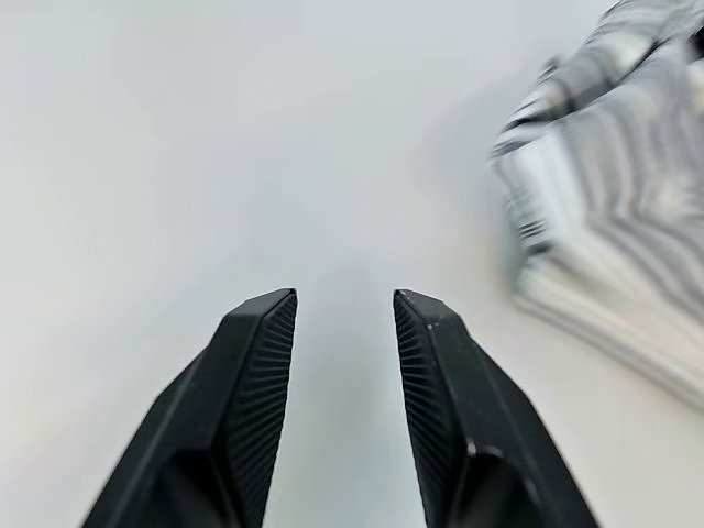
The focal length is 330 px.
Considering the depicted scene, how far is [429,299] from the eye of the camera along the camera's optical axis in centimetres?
8.1

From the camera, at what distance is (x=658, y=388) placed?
0.126 meters

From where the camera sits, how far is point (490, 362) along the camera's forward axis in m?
0.063

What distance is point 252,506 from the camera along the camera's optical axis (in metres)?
0.063

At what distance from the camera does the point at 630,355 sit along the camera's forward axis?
12.8 centimetres

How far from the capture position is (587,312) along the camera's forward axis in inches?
5.07

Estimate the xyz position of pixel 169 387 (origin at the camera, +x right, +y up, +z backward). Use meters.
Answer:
(-0.033, -0.019, -0.059)

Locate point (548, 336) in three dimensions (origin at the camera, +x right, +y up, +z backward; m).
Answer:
(0.073, -0.021, -0.126)

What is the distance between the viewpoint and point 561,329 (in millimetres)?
129

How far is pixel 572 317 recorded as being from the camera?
12.9cm

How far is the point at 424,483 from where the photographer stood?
6.5 cm
